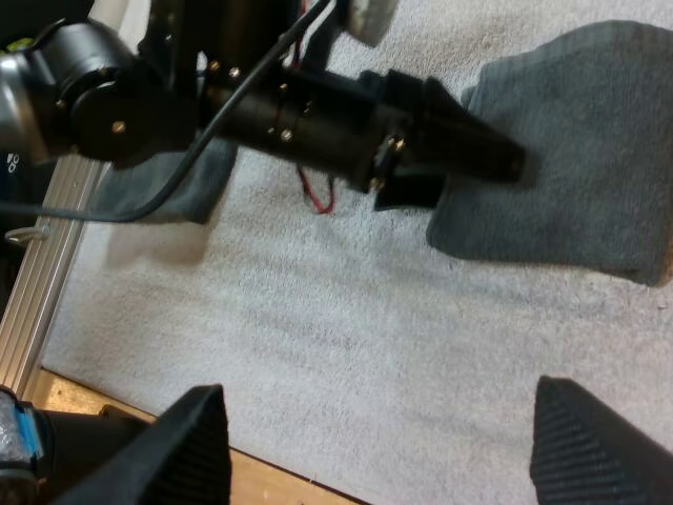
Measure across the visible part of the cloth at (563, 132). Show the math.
Actual size ≈ 12.8 cm
Opposite edges: (545, 262), (578, 30)
Size in the image = √((578 − 545)² + (262 − 30)²) = 234 px
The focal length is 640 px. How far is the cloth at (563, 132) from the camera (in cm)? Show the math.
Depth = focal length × actual size / size in the image = 640 × 12.8 / 234 = 35.0 cm
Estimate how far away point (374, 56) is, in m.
0.469
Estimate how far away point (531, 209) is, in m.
0.355
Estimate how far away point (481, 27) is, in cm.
42.6
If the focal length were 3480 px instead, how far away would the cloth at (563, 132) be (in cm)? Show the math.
Depth = focal length × actual size / size in the image = 3480 × 12.8 / 234 = 190.4 cm
